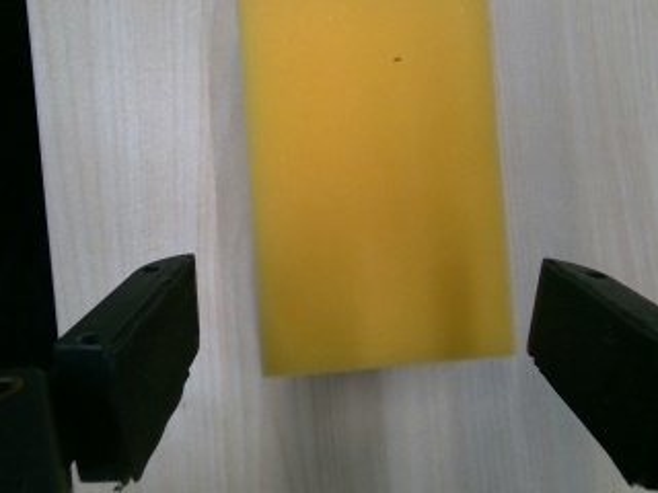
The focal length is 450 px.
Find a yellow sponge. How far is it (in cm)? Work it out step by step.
Location: (377, 198)
Edge pixels: (253, 188), (498, 170)
Apparent size = √((498 − 253)² + (188 − 170)²) = 246 px
Actual size ≈ 6.8 cm
Depth = focal length × actual size ÷ apparent size = 450 × 6.8 ÷ 246 = 12.4 cm
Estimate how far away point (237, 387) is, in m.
0.15
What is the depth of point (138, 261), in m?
0.15
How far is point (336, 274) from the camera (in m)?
0.12
